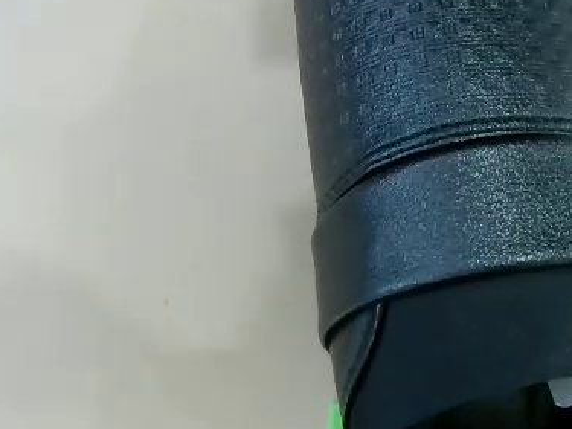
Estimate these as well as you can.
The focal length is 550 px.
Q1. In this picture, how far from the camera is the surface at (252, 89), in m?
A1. 0.164 m.

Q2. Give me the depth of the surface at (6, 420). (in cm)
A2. 20.9 cm.

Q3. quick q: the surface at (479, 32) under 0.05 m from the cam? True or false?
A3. False.

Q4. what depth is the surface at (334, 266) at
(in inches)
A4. 3.8 in.

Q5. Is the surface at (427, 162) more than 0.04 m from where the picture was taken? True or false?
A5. True.

